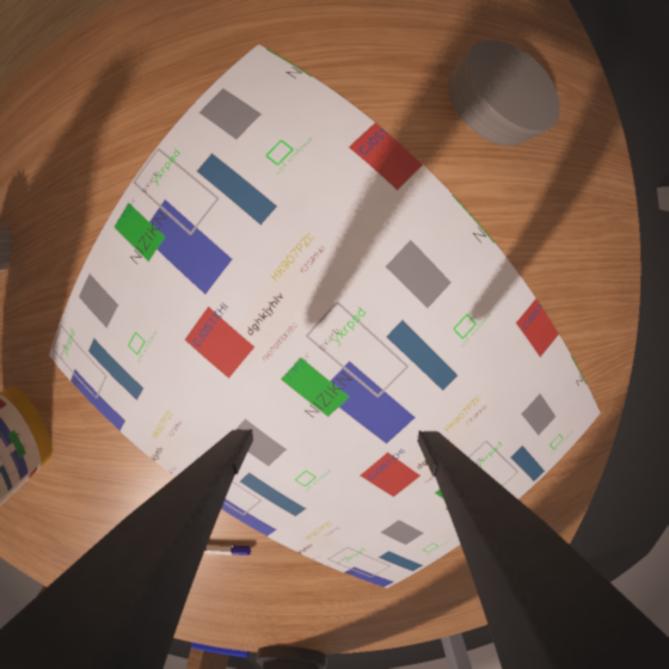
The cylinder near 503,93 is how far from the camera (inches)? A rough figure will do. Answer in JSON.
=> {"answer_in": 3}
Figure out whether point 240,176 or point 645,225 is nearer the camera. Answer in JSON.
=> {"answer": "point 240,176"}
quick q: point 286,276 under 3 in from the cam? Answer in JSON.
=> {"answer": false}
